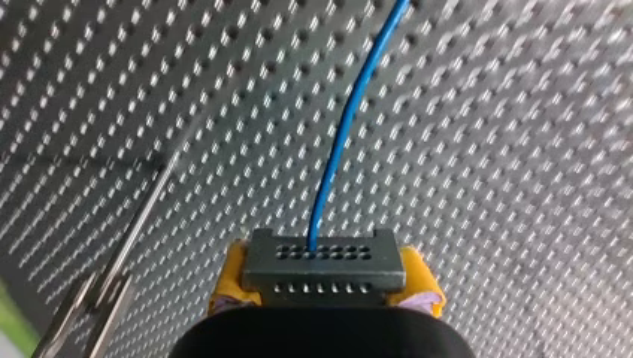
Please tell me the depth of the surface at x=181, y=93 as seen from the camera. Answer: It's 0.282 meters away.
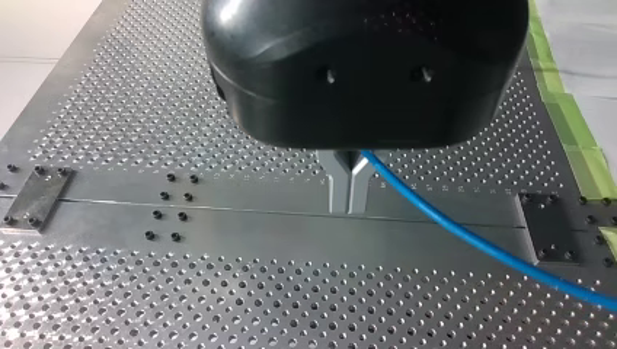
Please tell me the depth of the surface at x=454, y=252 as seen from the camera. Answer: It's 0.512 meters away.
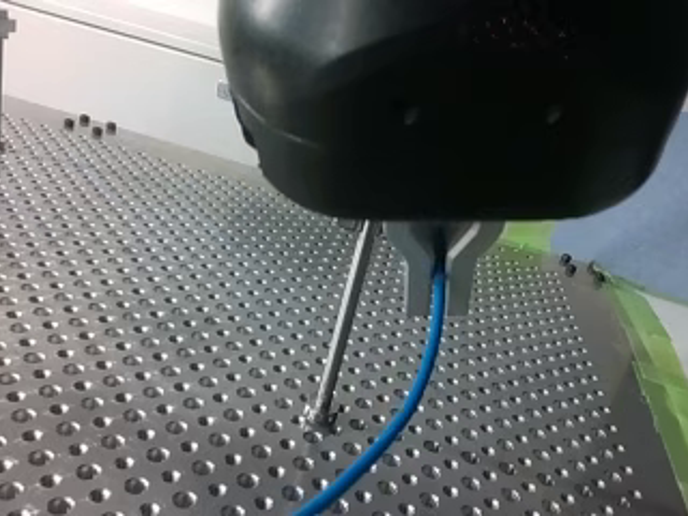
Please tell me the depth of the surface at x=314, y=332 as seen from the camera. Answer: It's 0.415 meters away.
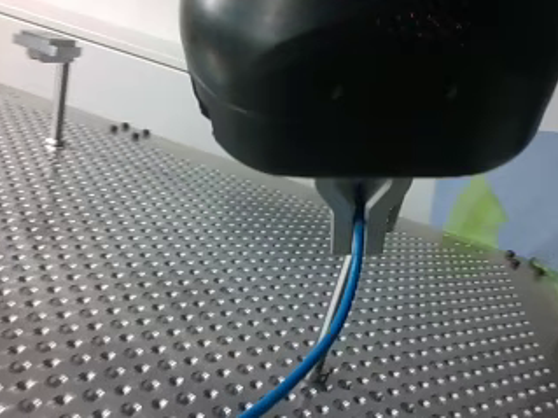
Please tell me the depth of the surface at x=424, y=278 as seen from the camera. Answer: It's 0.511 meters away.
